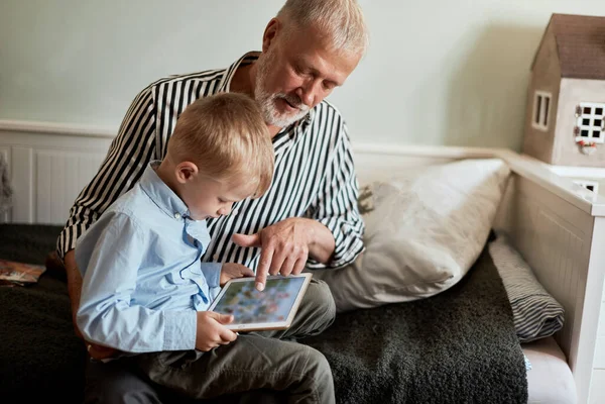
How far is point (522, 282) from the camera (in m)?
1.633
